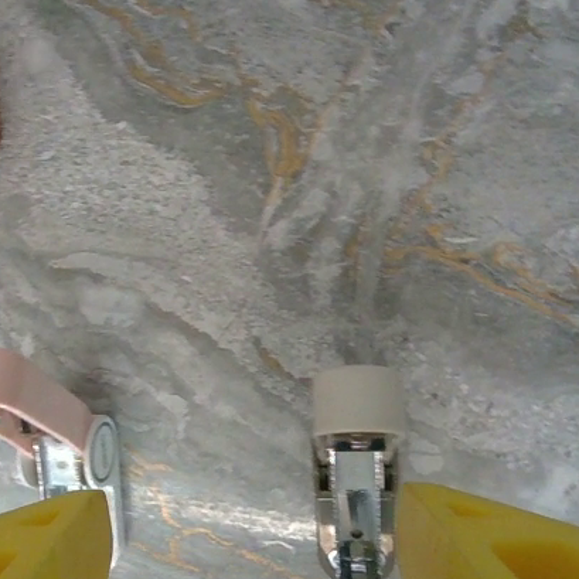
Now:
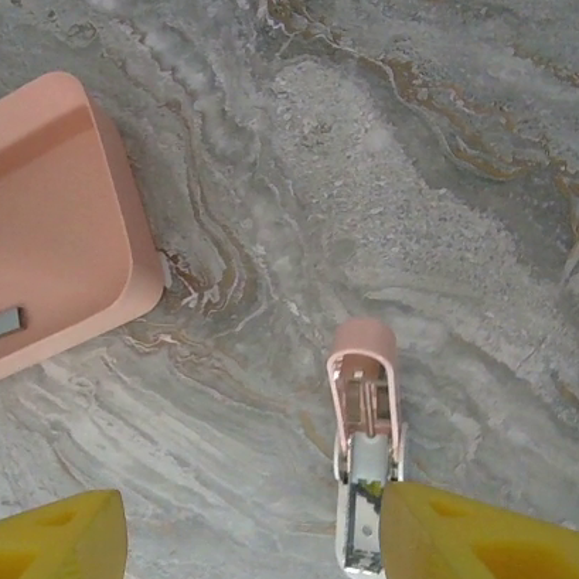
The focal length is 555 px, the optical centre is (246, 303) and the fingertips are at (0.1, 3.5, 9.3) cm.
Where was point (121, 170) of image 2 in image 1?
out of view
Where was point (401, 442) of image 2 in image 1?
[86, 447]
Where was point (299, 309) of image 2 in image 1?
out of view
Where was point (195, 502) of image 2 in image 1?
out of view
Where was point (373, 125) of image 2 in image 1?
[28, 33]
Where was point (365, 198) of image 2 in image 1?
[33, 139]
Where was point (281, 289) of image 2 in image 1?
out of view
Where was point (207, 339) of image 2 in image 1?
out of view
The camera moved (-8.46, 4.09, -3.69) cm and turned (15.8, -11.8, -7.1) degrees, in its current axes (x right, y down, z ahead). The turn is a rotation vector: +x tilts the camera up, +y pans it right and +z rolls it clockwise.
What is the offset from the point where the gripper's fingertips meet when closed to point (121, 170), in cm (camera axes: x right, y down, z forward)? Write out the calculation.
Same point in image 1: out of view, so can't triangulate
Depth by eye ≈ 27.8 cm
Right of the camera = (x - centre x) * depth / focal length = (121 - 246) * 27.8 / 555 = -6.3 cm
Down from the camera = (y - centre y) * depth / focal length = (170 - 303) * 27.8 / 555 = -6.7 cm
Offset = (right, down, depth) - fingertips = (-6.3, -6.7, 27.8) - (0.1, 3.5, 9.3) = (-6.4, -10.2, 18.5) cm
Between the fingers? no
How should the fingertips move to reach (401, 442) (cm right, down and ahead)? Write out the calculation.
Same point in image 1: (86, 447)
Lens distortion: small
Corrected for the turn = (86, 447) rotated by (-15.8, 11.8, 7.1) degrees = (167, 601)
Disparity in x = 167 - 401 = -234 px
Pixels from centre = 167 - 246 = -79 px
Depth = (focal length * move right - pixels from centre * move ahead) / disparity = (555 * (-8.46) - (-79) * (-3.69)) / (-234) = (-4695.3 - 291.51) / (-234) = -4986.81 / (-234) = 21.3 cm
Right of the camera = (x - centre x) * depth / focal length = (401 - 246) * 21.3 / 555 = 5.9 cm
Down from the camera = (y - centre y) * depth / focal length = (442 - 303) * 21.3 / 555 = 5.3 cm
Offset = (right, down, depth) - fingertips = (5.9, 5.3, 21.3) - (0.1, 3.5, 9.3) = (5.8, 1.8, 12.0) cm
Between the fingers? no
